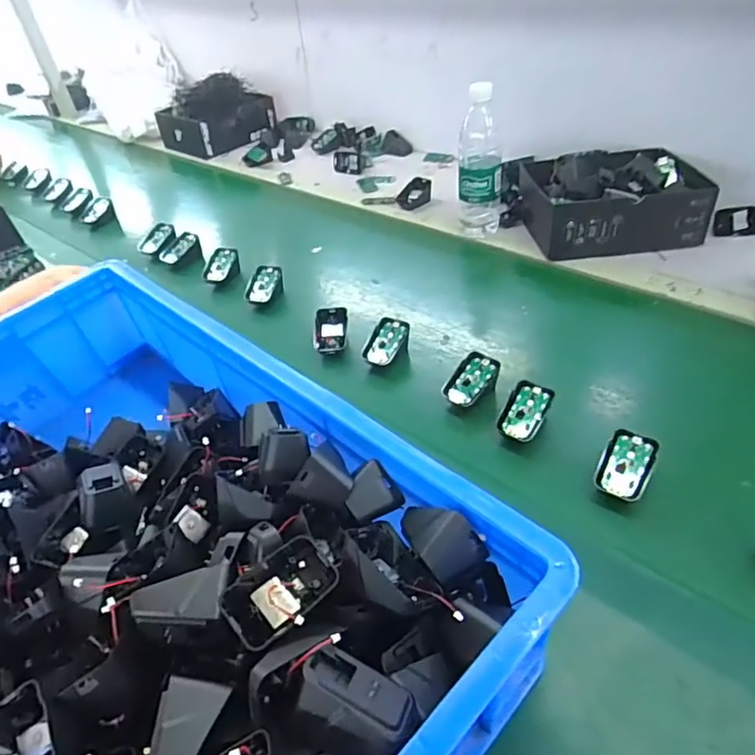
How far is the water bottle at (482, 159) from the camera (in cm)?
88.2
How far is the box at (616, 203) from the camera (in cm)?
88.6
